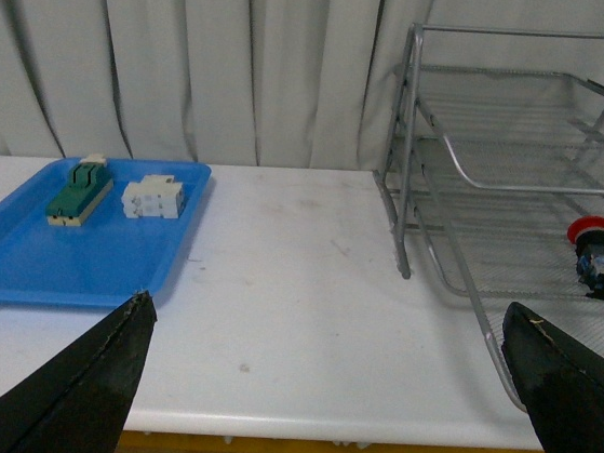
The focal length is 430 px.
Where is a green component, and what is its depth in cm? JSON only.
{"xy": [79, 194], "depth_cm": 59.5}
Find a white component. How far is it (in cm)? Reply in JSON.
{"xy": [155, 200], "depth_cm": 58.1}
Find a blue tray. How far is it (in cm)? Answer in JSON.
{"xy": [36, 255], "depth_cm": 53.2}
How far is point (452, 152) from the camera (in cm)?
38.0
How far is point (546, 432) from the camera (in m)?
0.084
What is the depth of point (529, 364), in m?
0.088
